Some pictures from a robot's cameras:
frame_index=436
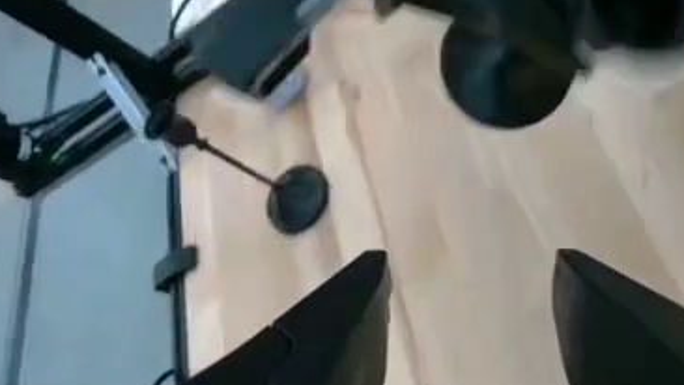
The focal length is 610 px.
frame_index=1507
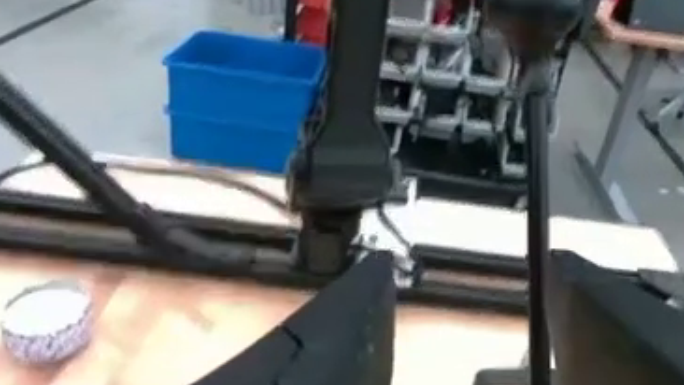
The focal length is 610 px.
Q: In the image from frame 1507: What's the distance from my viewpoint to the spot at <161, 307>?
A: The spot at <161, 307> sits about 53.9cm away.
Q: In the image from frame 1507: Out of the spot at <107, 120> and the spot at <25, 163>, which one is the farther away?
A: The spot at <107, 120> is deeper.
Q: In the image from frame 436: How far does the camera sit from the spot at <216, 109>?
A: Estimated at 72.0cm.
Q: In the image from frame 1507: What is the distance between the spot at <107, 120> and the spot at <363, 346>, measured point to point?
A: roughly 269.6cm
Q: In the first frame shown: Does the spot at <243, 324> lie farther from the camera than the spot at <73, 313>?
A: no
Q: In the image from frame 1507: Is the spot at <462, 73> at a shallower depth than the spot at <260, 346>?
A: no
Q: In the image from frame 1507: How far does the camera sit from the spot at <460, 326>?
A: I'd estimate 54.5cm.
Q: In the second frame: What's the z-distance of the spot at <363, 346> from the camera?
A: About 7.5cm from the camera.
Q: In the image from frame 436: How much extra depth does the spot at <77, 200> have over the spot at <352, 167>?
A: I'd say 189.2cm.
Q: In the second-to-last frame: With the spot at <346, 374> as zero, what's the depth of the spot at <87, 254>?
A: 220.9cm more distance.
